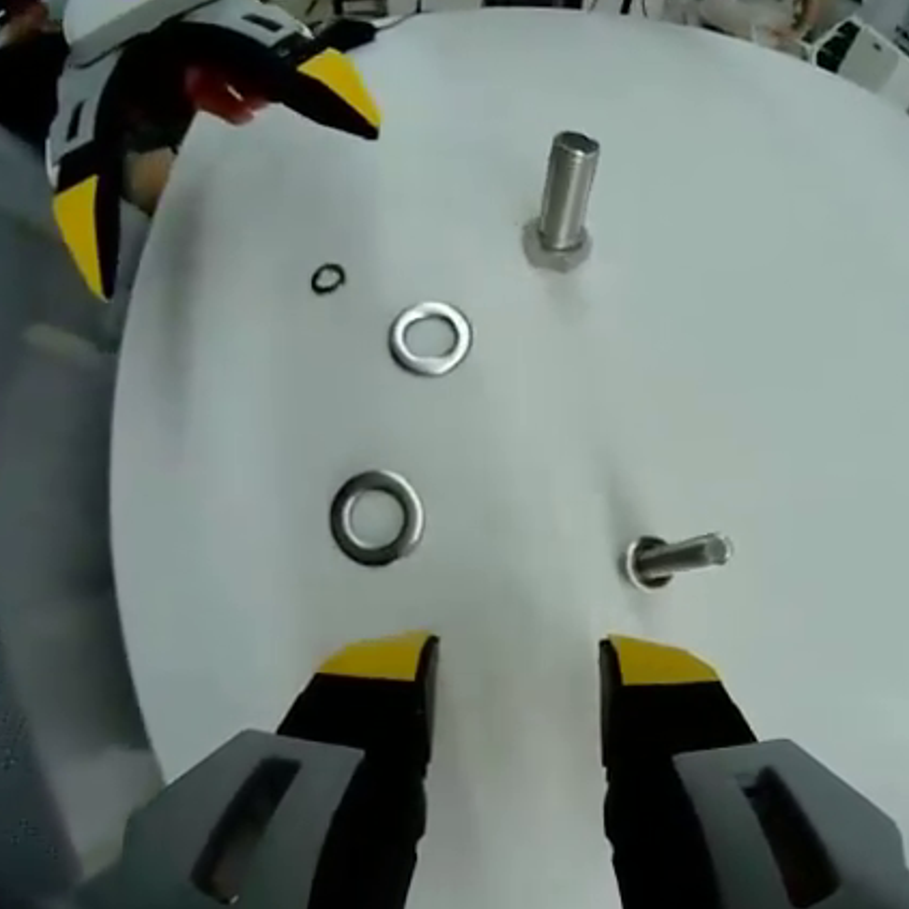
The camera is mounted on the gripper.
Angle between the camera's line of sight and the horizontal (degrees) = 73
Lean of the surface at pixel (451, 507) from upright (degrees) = 90
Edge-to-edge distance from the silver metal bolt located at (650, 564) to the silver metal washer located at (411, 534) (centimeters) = 7.5
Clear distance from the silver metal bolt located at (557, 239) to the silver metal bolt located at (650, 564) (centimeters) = 12.3
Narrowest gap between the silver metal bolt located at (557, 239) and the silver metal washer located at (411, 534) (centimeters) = 11.4
